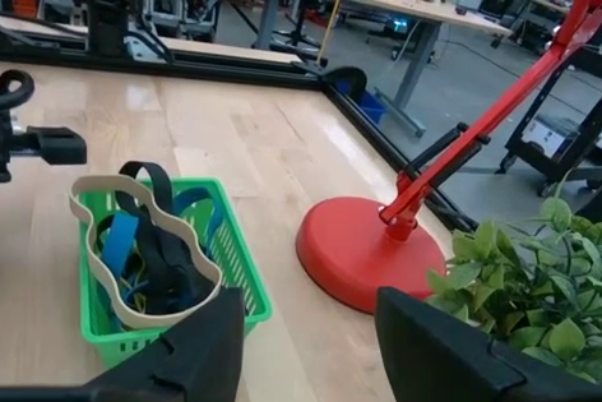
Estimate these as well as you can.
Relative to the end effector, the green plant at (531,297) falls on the right.
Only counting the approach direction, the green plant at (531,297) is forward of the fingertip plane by 11.6 centimetres.
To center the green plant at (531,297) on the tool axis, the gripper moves 14.4 centimetres right and 6.6 centimetres down.
